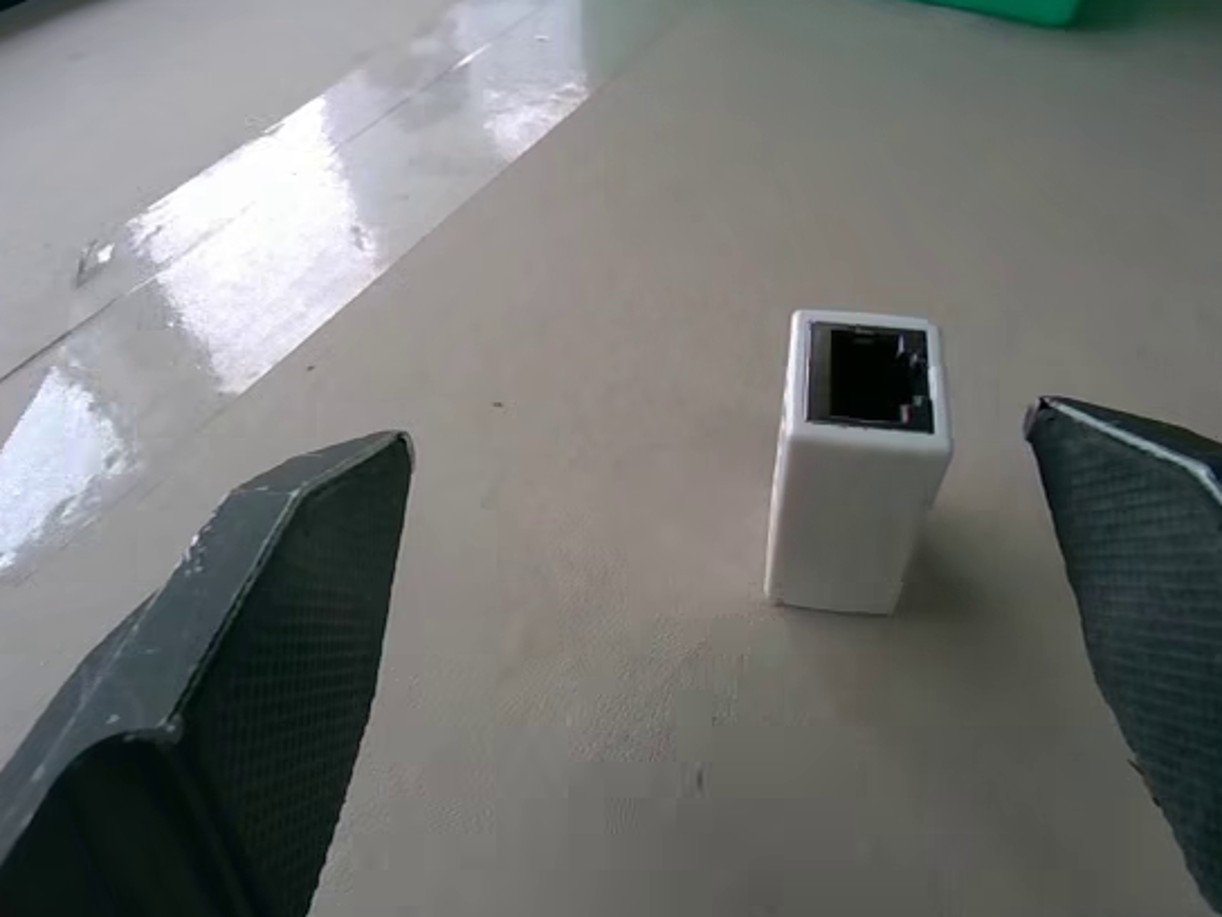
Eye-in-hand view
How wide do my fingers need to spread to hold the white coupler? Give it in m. 0.017
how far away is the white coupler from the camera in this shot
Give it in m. 0.094
